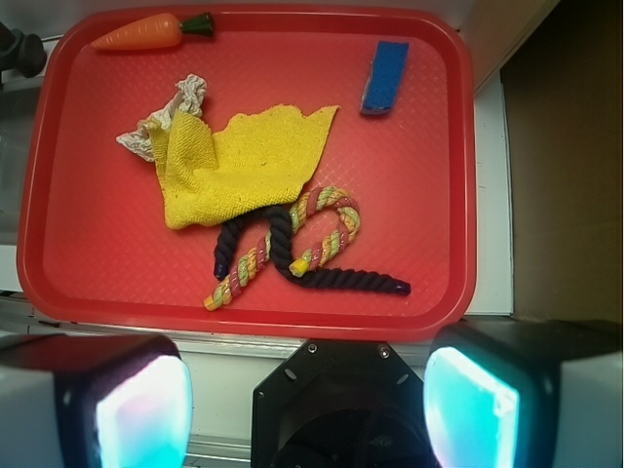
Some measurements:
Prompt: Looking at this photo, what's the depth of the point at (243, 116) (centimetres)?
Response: 29.1 cm

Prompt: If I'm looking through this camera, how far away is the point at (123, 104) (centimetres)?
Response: 29.8 cm

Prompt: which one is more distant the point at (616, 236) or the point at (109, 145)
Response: the point at (109, 145)

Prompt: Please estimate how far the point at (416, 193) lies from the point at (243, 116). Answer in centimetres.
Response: 17.3 cm

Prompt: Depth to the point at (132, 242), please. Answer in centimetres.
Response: 28.6 cm

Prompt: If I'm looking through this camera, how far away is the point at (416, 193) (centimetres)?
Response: 28.9 cm

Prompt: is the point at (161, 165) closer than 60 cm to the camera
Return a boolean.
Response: true

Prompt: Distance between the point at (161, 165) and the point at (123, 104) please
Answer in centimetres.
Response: 9.1 cm

